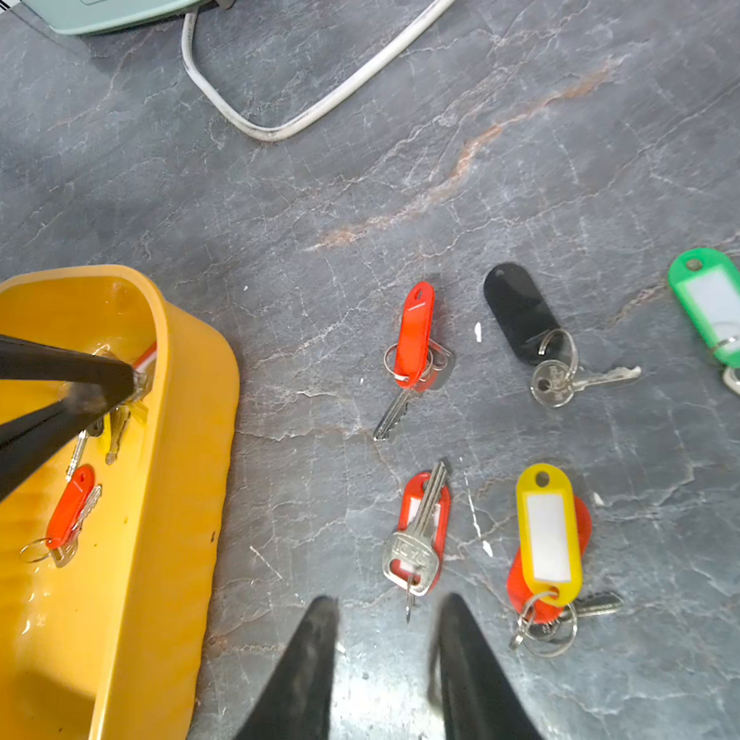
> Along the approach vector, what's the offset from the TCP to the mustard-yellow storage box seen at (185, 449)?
About 0.090 metres.
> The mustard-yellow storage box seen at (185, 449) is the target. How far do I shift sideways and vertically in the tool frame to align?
Move the gripper 0.093 metres to the left and 0.027 metres down.
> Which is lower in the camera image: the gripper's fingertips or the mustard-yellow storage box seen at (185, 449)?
The gripper's fingertips are lower in the camera image.
